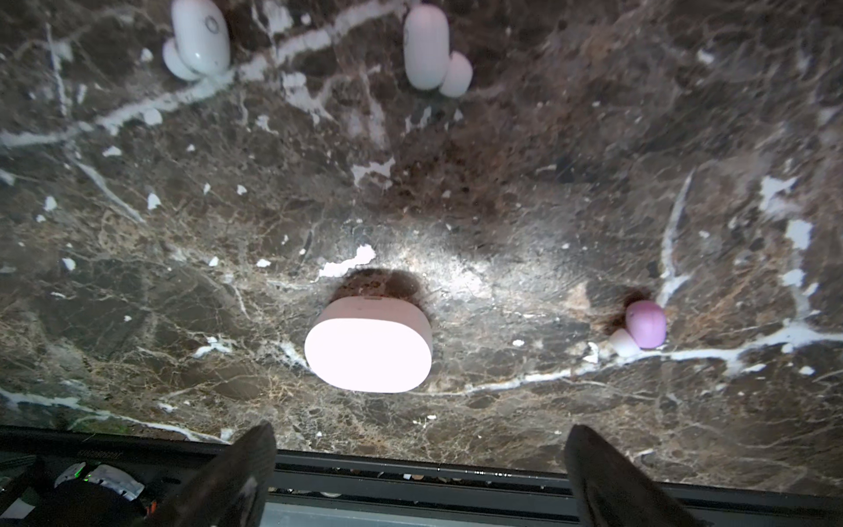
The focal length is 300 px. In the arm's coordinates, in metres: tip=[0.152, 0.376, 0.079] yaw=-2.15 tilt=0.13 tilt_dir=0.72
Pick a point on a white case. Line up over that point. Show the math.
White case: pixel (369, 351)
Spot straight below the gripper: (426, 349)
Error right in the image ≈ -0.026 m
Error up in the image ≈ -0.002 m
Image right, in the arm's axes = (cos(yaw), sin(yaw)) = (cos(-2.15), sin(-2.15)) = (-0.547, -0.837)
Image up, in the arm's axes = (-sin(yaw), cos(yaw)) = (0.837, -0.547)
Move = error right × image right + error up × image up = -0.026 × (-0.547, -0.837) + (-0.002) × (0.837, -0.547) = (0.013, 0.023) m
Target = tip + move = (0.152, 0.376) + (0.013, 0.023) = (0.165, 0.399) m
Length of the move = √(0.013² + 0.023²) = 0.026 m
Lined up before the move (within 0.02 m)? 0.026 ≥ 0.02, so no
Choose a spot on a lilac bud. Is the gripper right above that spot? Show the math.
Lilac bud: pixel (644, 325)
Spot straight below the gripper: (426, 349)
Error right in the image ≈ 0.096 m
Error up in the image ≈ 0.010 m
Image right, in the arm's axes = (cos(yaw), sin(yaw)) = (cos(-2.15), sin(-2.15)) = (-0.547, -0.837)
Image up, in the arm's axes = (-sin(yaw), cos(yaw)) = (0.837, -0.547)
Move = error right × image right + error up × image up = 0.096 × (-0.547, -0.837) + 0.010 × (0.837, -0.547) = (-0.044, -0.086) m
Target = tip + move = (0.152, 0.376) + (-0.044, -0.086) = (0.108, 0.290) m
Length of the move = √((-0.044)² + (-0.086)²) = 0.097 m
Lined up (within 0.02 m)? 0.097 ≥ 0.02, so no
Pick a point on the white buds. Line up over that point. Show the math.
White buds: pixel (201, 38)
Spot straight below the gripper: (426, 349)
Error right in the image ≈ -0.078 m
Error up in the image ≈ 0.112 m
Image right, in the arm's axes = (cos(yaw), sin(yaw)) = (cos(-2.15), sin(-2.15)) = (-0.547, -0.837)
Image up, in the arm's axes = (-sin(yaw), cos(yaw)) = (0.837, -0.547)
Move = error right × image right + error up × image up = -0.078 × (-0.547, -0.837) + 0.112 × (0.837, -0.547) = (0.136, 0.004) m
Target = tip + move = (0.152, 0.376) + (0.136, 0.004) = (0.288, 0.380) m
Length of the move = √(0.136² + 0.004²) = 0.136 m
Lined up before the move (within 0.02 m)? 0.136 ≥ 0.02, so no
